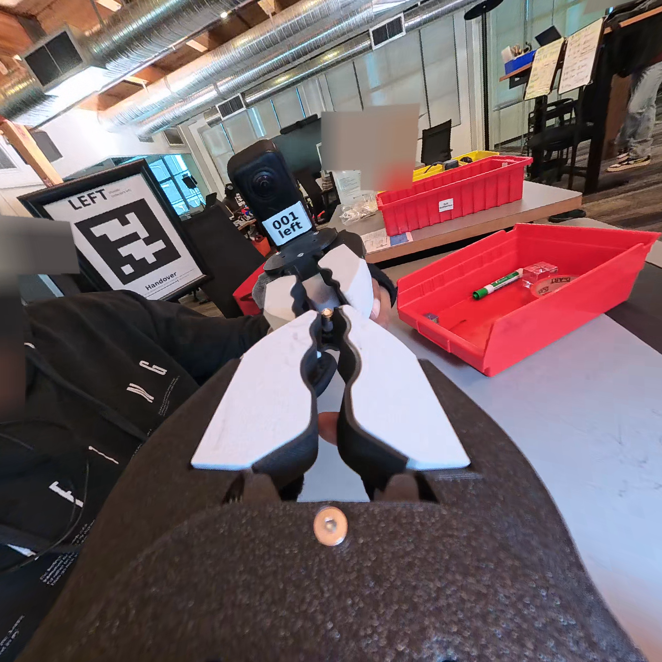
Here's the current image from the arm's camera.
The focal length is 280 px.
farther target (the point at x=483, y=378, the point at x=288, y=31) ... the point at x=288, y=31
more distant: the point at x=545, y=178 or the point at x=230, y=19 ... the point at x=230, y=19
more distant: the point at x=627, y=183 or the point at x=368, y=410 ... the point at x=627, y=183
